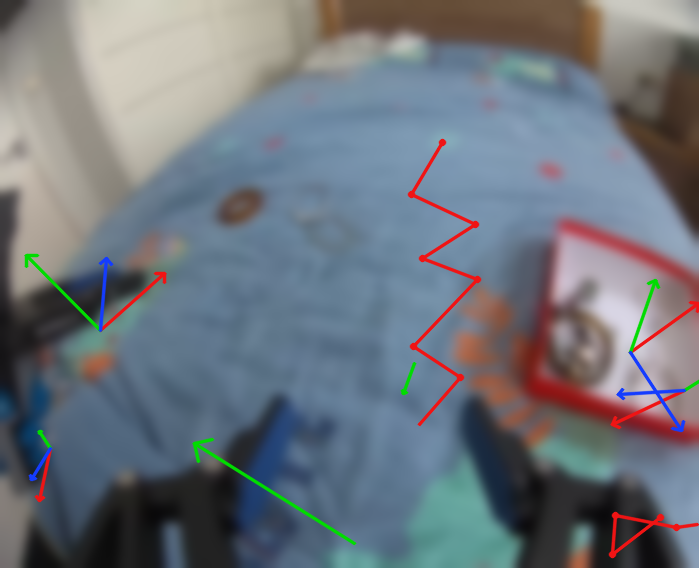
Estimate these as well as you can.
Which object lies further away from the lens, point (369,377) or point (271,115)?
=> point (271,115)
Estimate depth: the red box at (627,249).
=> about 257 millimetres
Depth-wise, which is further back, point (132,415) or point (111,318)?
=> point (111,318)
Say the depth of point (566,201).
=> about 368 millimetres
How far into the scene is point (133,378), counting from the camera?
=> about 303 millimetres
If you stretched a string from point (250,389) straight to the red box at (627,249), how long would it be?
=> about 432 millimetres
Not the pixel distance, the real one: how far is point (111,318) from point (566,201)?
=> about 705 millimetres
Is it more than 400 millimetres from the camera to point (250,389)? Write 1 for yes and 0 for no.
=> 0
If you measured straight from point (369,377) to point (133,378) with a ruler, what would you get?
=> about 283 millimetres
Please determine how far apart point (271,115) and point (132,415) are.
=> about 845 millimetres
